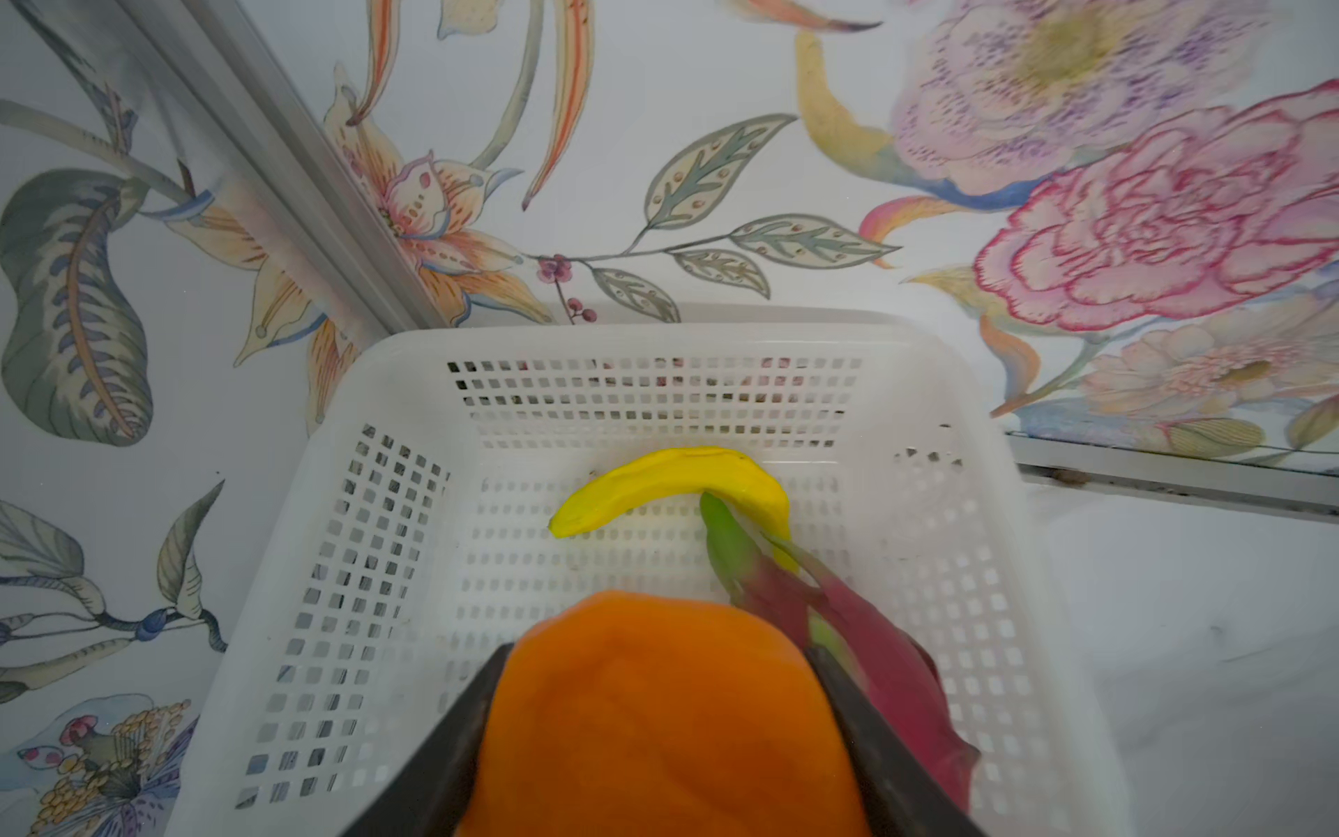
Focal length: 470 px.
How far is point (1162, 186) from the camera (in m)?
0.21
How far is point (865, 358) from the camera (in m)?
0.26
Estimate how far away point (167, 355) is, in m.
0.23
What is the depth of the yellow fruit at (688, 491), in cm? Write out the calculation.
Real size ≈ 13.1 cm
Endpoints: (577, 491), (785, 492)
Apparent size = sqrt((785 - 577)^2 + (492 - 491)^2) = 208 px
Distance = focal length * real size / apparent size = 470 * 13.1 / 208 = 29.6 cm
